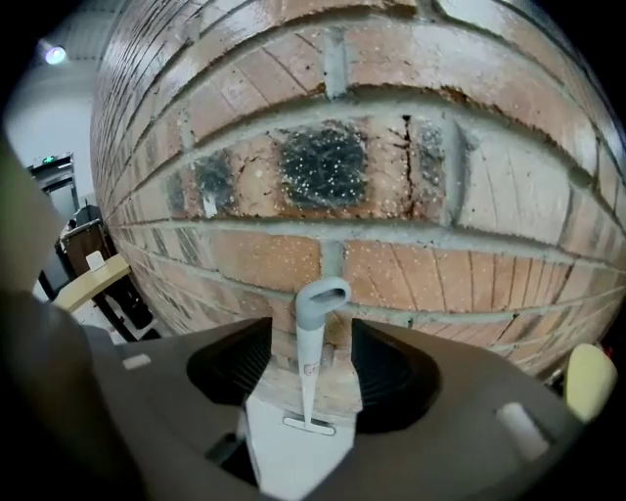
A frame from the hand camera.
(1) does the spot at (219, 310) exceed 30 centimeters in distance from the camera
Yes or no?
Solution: No
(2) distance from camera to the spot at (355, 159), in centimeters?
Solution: 6.3 centimeters
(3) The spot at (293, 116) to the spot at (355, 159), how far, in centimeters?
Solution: 3.9 centimeters
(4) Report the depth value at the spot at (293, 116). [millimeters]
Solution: 61 millimeters
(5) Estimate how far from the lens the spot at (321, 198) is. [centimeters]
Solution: 7.6 centimeters
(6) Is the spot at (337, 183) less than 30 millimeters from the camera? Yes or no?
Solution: No
